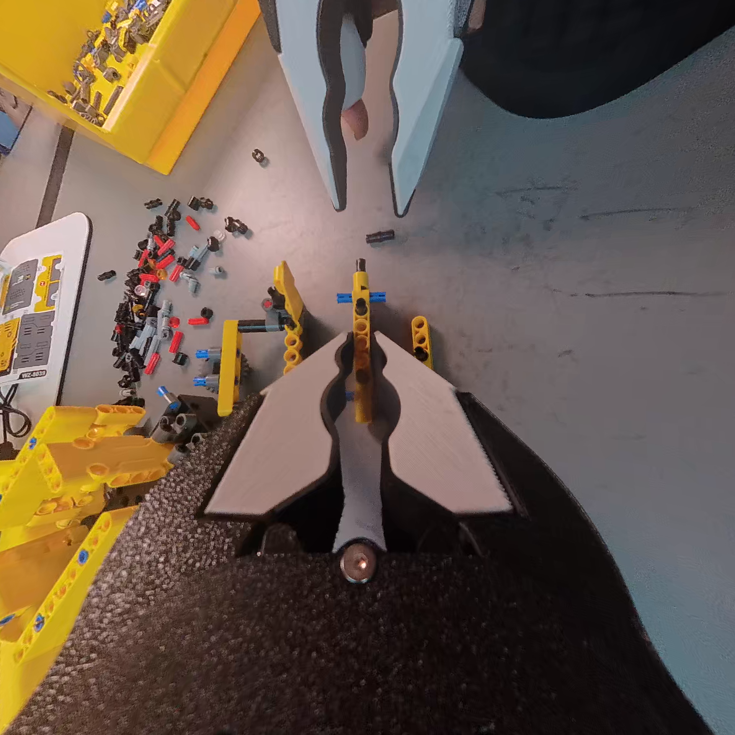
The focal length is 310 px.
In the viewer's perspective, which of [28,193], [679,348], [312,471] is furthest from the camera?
[28,193]

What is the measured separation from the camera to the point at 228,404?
0.550 ft

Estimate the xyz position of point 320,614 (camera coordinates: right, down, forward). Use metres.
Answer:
(-0.007, 0.037, 0.046)

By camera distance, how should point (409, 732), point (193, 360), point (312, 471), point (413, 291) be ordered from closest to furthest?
point (409, 732) → point (312, 471) → point (413, 291) → point (193, 360)

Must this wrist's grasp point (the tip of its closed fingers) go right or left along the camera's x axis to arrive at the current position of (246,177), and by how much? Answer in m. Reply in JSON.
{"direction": "left", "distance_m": 0.090}

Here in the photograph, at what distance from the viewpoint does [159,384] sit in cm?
22.2

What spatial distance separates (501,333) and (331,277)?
10.1cm

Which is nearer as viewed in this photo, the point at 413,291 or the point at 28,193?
the point at 413,291

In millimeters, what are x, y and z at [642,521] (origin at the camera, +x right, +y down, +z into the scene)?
(101, 57, 113)

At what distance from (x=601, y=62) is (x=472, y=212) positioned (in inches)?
2.95

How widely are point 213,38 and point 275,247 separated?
173 millimetres

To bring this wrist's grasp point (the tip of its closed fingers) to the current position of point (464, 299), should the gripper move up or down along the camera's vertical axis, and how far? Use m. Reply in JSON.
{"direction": "up", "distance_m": 0.019}

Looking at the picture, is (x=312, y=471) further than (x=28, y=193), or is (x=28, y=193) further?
(x=28, y=193)

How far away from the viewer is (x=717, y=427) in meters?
0.11

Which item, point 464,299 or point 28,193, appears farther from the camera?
point 28,193

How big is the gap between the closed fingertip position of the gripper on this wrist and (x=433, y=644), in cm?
12.2

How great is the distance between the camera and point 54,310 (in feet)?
0.93

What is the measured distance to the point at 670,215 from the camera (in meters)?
0.13

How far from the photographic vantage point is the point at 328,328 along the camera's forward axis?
0.18m

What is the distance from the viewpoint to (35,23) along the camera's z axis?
0.33 m

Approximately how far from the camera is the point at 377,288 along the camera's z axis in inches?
6.79

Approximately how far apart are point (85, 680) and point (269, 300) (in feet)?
0.50

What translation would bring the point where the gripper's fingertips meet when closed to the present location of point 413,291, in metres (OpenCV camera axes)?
(0.025, -0.026, 0.011)

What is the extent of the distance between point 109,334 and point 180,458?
17.6 cm

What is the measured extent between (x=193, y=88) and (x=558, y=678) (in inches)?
14.50

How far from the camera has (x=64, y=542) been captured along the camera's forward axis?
0.539 ft

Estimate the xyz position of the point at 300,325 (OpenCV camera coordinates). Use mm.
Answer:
(-36, -23, 168)
